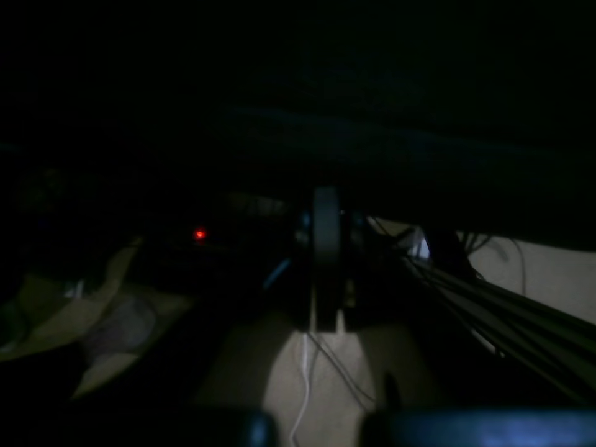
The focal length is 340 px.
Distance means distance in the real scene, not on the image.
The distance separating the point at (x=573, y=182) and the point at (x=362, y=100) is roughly 8 centimeters.
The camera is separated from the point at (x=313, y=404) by 88 centimeters.
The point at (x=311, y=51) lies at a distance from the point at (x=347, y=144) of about 3 centimeters.
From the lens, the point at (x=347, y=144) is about 12 centimeters away.
